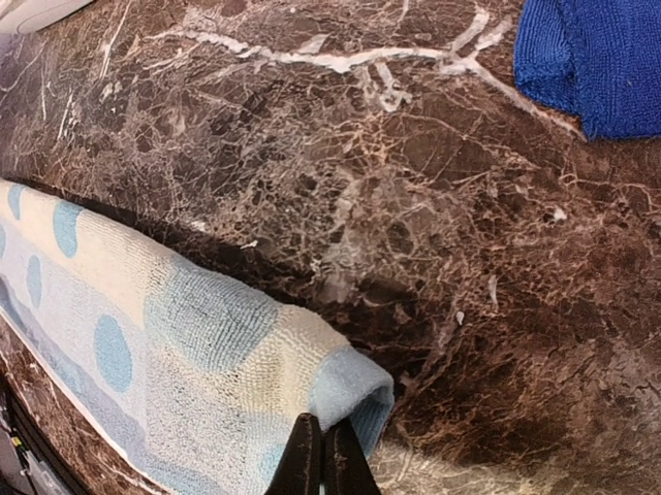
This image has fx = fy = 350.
The spot at <473, 382> or the spot at <92, 99>: which one is nearer the camera? Answer in JSON.
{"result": "spot at <473, 382>"}
Which is farther out, the spot at <83, 65> or the spot at <482, 475>? Answer in JSON.
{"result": "spot at <83, 65>"}
What depth does the camera see the spot at <155, 224> at in metres? Answer in JSON.
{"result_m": 0.162}
Tell me the distance between the camera and the spot at <182, 293>. (Unit: metres) Answer in JSON.
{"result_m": 0.126}
How far back from the lens is the spot at <494, 42> in metres? Answer in JSON.
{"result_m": 0.097}
Roughly how far is the spot at <92, 99> from the spot at <182, 293> in the actual scene in metres? Answer in JSON.
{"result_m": 0.180}
In the actual world, the spot at <473, 382> is how far from the spot at <494, 42> in metres? Answer in JSON.
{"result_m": 0.114}
